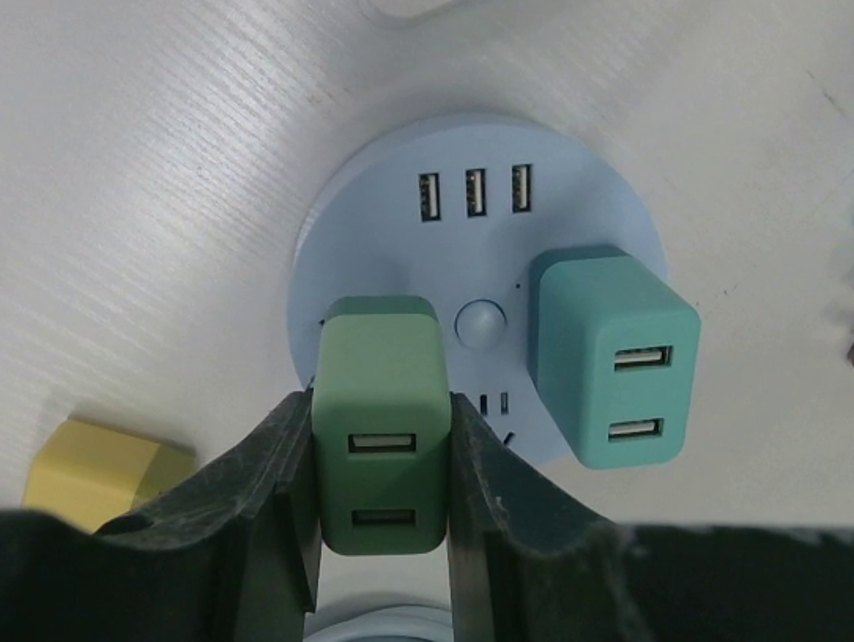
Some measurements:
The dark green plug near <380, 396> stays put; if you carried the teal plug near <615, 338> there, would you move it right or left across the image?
Left.
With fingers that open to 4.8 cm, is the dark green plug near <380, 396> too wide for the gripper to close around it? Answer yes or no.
No.
